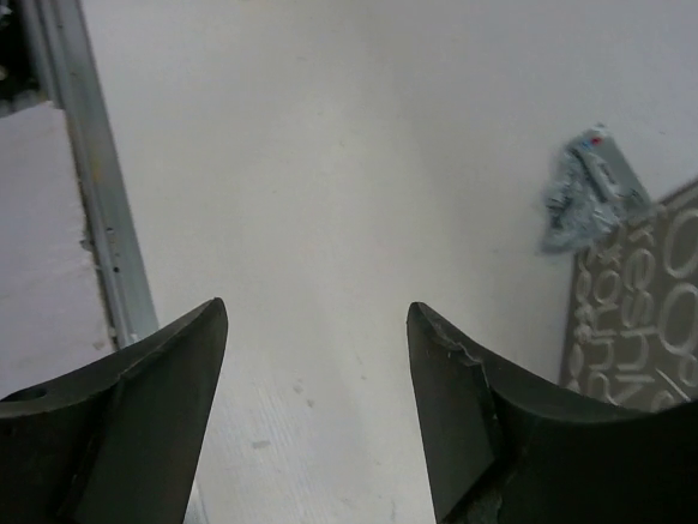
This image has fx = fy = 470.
- Where along the depth axis is the crumpled silver-grey packet, counting from the camera, in cm?
- Around 39.6 cm
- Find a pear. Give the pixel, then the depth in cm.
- I don't see the pear anywhere in the frame.
